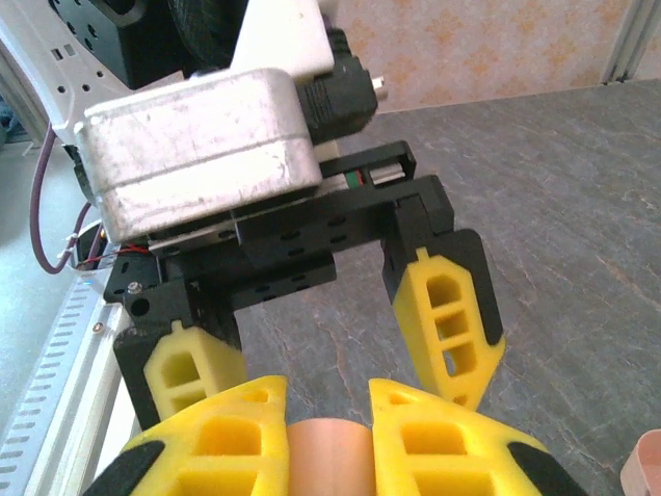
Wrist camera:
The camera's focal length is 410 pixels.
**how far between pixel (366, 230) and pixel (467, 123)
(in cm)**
Approx. 53.9 centimetres.

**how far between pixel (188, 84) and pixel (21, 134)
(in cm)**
Approx. 83.2 centimetres.

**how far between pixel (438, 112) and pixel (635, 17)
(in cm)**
Approx. 36.8 centimetres.

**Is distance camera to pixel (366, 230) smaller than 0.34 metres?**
Yes.

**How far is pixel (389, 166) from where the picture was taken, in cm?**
Approx. 14.6 centimetres.

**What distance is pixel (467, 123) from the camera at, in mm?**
Approx. 615 millimetres.

